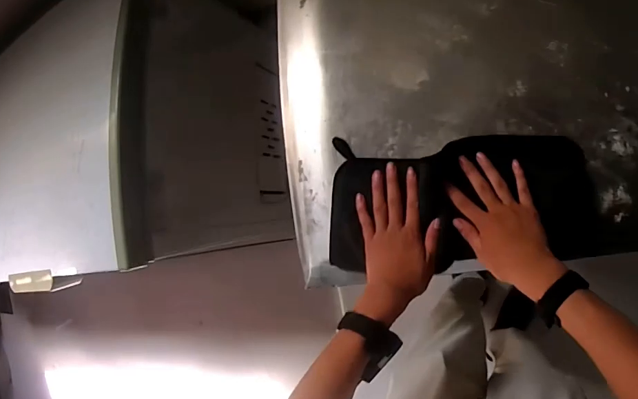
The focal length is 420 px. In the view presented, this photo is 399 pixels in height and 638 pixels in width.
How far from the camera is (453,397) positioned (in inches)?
21.06

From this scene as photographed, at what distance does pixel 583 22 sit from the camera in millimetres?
455

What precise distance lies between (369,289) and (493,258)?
15.0cm

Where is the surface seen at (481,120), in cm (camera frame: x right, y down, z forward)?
(20.1, -10.4, 50.4)

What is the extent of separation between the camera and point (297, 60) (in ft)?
1.984

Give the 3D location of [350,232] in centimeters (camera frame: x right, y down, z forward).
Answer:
(4.1, 4.4, 55.7)

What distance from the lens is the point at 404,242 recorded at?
19.90 inches

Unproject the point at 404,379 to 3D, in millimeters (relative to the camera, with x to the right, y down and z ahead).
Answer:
(120, 271, 588)

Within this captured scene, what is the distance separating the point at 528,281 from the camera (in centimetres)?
41.7

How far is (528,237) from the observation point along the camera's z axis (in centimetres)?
43.8

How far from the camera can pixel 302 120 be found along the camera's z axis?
0.595 metres

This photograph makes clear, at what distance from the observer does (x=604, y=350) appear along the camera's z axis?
1.000ft

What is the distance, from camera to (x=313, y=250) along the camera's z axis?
0.581 m

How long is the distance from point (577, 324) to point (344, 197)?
330mm

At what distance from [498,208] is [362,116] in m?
0.216
